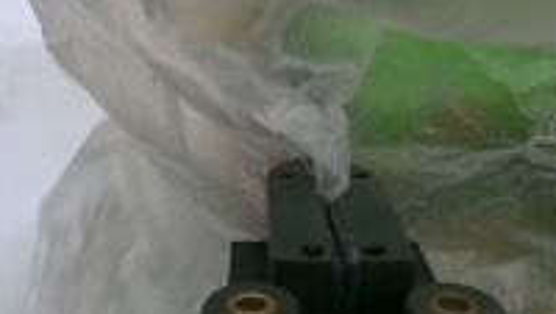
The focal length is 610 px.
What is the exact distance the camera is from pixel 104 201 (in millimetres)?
247

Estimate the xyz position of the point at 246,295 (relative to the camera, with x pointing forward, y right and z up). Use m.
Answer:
(0.074, -0.004, -0.017)

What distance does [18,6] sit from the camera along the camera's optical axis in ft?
1.355

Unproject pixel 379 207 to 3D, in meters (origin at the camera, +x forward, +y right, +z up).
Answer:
(0.096, 0.016, -0.008)

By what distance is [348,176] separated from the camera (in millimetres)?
110

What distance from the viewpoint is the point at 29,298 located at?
0.755 feet

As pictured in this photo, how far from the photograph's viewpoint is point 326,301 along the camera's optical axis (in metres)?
0.079

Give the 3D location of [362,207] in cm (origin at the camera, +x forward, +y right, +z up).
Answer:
(9.6, 1.3, -0.8)

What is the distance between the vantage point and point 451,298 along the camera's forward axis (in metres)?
0.074

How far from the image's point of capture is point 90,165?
0.270m

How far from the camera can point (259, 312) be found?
0.071m

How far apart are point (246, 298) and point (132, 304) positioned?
14.8cm

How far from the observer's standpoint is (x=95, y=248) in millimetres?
232
